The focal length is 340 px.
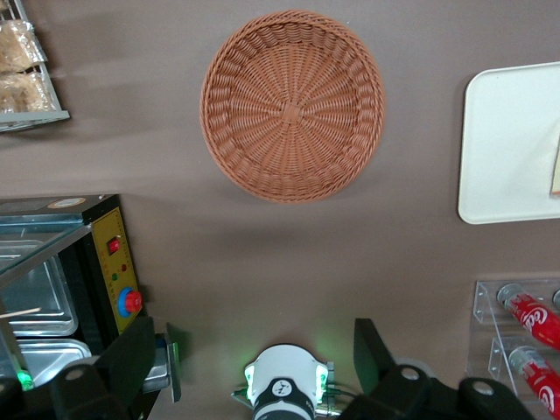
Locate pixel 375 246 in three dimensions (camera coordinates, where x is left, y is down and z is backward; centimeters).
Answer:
(-18.2, 6.2, -66.0)

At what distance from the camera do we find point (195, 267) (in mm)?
700

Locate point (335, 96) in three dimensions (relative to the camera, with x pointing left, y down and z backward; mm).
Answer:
(-88, -195, -561)

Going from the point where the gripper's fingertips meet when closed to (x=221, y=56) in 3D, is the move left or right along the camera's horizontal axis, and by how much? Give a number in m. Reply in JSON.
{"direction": "left", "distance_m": 0.080}

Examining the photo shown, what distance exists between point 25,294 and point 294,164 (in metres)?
0.546

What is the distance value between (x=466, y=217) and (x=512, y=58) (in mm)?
271

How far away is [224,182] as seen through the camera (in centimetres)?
63.6

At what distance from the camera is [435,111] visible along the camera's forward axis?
572 mm

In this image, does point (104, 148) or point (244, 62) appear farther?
point (104, 148)

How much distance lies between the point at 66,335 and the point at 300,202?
0.497 m

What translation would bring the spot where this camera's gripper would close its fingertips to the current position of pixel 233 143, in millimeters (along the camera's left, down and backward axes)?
(74, -177, -430)

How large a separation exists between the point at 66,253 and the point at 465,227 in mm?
702

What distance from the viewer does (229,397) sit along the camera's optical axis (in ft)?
2.663

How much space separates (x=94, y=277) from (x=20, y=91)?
327mm

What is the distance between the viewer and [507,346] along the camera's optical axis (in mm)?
689

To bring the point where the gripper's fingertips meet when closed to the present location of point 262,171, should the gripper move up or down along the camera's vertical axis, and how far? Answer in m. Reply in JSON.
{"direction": "up", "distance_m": 0.128}

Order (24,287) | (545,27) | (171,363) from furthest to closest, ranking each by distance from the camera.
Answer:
(171,363), (24,287), (545,27)

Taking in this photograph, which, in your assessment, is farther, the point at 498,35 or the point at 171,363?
the point at 171,363

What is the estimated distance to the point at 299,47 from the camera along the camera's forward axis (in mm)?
539

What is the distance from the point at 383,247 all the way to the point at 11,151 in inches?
28.92

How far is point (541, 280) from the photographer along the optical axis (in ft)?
2.170

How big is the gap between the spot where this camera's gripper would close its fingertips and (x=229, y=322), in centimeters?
61.3

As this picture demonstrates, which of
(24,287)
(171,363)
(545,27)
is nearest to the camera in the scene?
(545,27)

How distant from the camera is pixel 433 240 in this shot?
0.649 m

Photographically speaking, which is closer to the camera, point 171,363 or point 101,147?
point 101,147

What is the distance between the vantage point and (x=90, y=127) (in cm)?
61.7

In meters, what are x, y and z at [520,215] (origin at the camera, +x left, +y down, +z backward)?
(-0.438, 0.002, -0.621)
